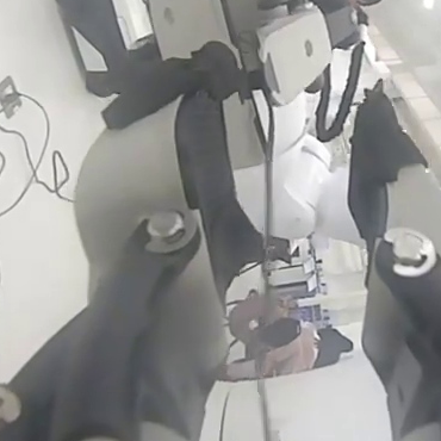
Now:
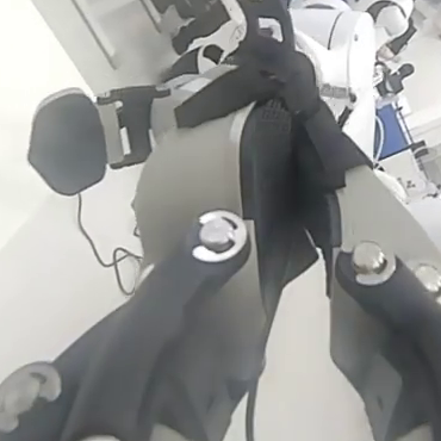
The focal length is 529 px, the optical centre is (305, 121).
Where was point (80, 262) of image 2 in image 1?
out of view
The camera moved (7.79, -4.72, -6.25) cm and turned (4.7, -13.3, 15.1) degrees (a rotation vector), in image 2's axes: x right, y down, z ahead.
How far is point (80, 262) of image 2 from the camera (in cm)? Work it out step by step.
In image 1: out of view, so can't triangulate
Depth ≈ 155.0 cm
